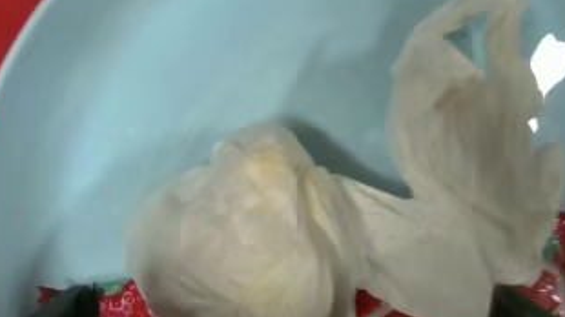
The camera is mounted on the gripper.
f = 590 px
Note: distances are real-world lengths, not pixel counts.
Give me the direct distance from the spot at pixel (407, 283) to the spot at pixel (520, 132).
Approx. 42 millimetres
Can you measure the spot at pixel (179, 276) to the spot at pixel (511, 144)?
Approx. 78 millimetres
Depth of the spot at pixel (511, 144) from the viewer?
Approx. 131 millimetres
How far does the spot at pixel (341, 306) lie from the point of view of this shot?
Approx. 127 millimetres
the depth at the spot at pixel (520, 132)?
Approx. 132 millimetres
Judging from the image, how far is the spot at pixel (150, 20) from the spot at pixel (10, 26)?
Approx. 32 millimetres
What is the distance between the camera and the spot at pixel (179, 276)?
Approx. 125 millimetres
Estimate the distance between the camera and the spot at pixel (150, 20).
Approx. 132 millimetres
